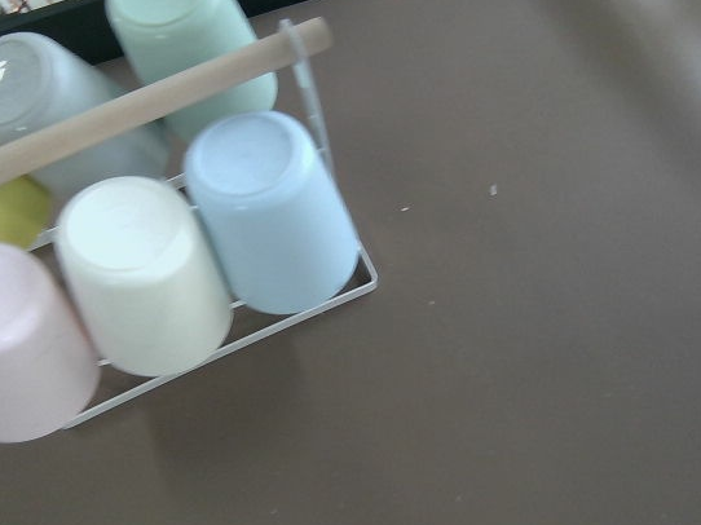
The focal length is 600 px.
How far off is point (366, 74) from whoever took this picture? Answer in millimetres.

around 450 millimeters

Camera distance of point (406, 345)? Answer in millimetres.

around 382 millimeters

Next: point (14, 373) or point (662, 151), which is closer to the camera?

point (14, 373)

